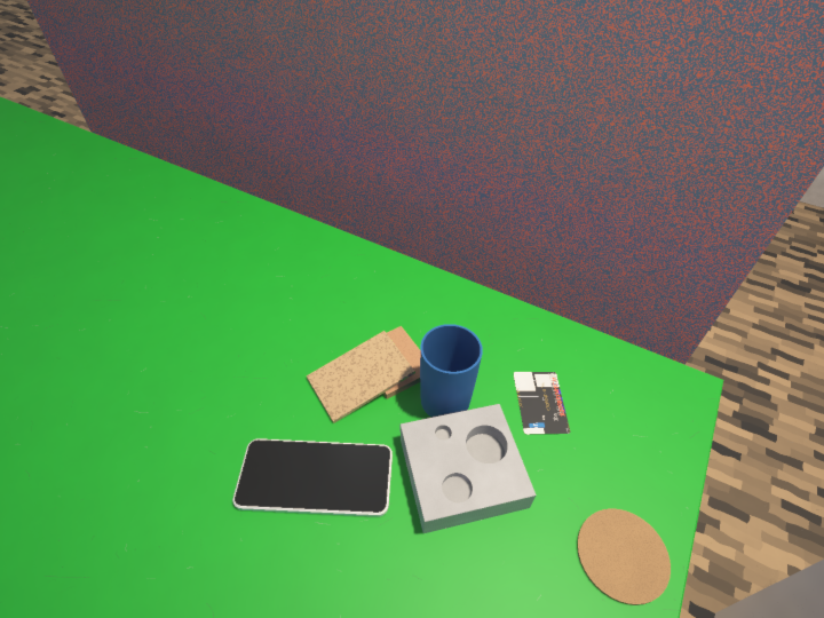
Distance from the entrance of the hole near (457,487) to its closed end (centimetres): 0.9 centimetres
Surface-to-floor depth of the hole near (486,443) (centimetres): 2.0 centimetres
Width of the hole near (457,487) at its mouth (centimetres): 3.1 centimetres
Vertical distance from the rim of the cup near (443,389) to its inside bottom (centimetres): 9.9 centimetres
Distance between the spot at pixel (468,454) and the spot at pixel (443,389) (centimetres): 7.2 centimetres
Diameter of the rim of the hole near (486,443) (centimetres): 4.5 centimetres
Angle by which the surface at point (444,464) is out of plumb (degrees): 90 degrees
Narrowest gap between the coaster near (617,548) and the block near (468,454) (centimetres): 5.2 centimetres
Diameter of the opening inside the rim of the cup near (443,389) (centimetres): 6.1 centimetres
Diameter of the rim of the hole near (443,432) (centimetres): 1.8 centimetres
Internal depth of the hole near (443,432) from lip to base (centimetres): 1.0 centimetres
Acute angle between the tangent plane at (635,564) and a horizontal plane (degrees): 0 degrees
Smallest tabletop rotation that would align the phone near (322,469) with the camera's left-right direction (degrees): 3 degrees
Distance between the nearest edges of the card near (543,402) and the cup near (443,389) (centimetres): 5.8 centimetres
